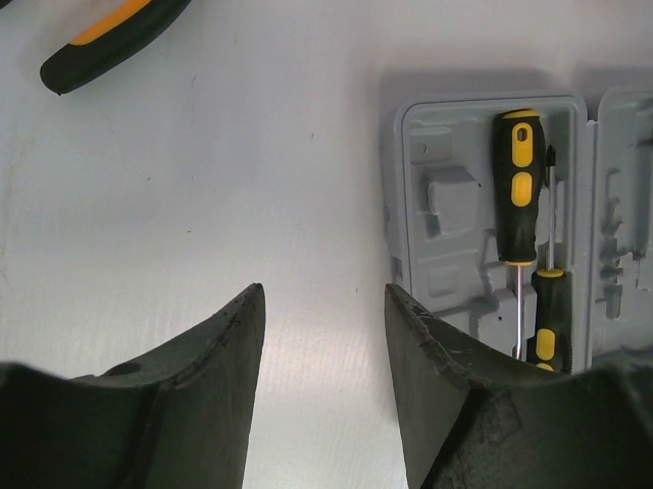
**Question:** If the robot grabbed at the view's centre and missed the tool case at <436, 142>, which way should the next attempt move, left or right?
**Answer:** Right

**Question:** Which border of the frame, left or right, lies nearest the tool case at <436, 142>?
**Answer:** Right

